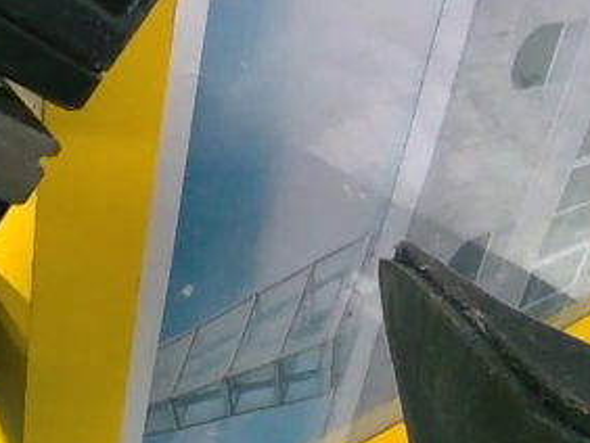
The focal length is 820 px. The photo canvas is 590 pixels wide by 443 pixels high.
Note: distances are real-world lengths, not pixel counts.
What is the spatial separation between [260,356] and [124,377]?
38mm

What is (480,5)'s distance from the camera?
16.7 centimetres

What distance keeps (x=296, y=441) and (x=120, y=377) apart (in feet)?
0.226

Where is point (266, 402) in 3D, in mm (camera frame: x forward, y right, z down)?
(176, -6, 38)

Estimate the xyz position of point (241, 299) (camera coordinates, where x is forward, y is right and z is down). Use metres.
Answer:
(0.156, -0.010, 0.015)

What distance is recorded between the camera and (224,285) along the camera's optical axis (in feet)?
0.494

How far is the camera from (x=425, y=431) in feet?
0.397

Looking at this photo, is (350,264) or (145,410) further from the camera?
(350,264)

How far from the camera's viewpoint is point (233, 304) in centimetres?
15.4

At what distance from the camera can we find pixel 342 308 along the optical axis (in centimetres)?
18.2

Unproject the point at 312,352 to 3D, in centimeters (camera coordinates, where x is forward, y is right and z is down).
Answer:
(18.0, 0.3, 2.8)

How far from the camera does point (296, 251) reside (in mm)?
162

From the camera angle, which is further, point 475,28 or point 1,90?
point 475,28

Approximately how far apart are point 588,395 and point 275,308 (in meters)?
0.087

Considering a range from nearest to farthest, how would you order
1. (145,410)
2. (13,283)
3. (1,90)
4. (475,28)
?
(1,90), (13,283), (145,410), (475,28)

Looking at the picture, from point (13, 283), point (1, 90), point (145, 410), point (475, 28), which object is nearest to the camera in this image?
point (1, 90)

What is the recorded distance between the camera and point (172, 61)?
118 millimetres

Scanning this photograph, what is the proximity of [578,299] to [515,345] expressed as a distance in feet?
0.657

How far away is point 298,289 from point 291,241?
1.3 centimetres

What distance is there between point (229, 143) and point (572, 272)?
171 millimetres

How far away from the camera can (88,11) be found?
7.2cm

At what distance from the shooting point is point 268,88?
135 millimetres

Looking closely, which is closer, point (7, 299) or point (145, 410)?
point (7, 299)
